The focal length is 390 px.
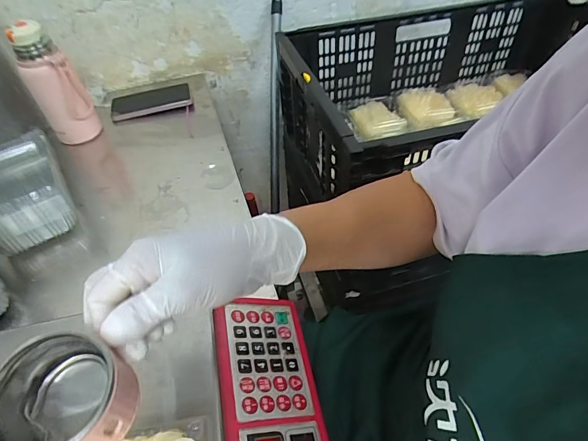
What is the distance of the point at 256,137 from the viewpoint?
103.1cm

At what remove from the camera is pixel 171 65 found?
2.720 ft

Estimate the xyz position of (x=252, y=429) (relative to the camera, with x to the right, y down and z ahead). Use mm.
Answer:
(-36, 179, 335)

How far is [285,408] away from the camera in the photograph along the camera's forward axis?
1.186 ft

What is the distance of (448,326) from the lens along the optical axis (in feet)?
0.908

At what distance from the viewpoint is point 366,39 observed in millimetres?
722

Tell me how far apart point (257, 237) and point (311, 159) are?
45.7cm

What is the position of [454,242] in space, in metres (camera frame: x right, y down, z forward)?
(0.143, 0.019, 0.347)

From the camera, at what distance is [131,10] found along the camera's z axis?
29.07 inches

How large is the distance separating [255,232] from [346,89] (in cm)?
60.2

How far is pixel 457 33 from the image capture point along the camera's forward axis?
0.766 m

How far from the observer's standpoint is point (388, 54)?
0.759m

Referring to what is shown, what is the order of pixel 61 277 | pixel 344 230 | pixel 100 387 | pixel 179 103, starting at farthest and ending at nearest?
pixel 179 103 > pixel 61 277 > pixel 344 230 > pixel 100 387

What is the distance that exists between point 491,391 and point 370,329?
0.277m

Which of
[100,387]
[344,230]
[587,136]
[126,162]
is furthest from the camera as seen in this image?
[126,162]

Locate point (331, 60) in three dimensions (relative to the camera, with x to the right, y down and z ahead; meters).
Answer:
(0.070, -0.303, 0.740)

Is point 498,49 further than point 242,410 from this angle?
Yes

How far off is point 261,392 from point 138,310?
0.177m

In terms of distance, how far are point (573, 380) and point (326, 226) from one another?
0.186m

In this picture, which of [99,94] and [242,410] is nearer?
[242,410]

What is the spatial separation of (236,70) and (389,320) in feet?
2.098

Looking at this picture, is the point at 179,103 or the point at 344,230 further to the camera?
the point at 179,103

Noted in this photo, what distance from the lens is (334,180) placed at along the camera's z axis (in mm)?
575
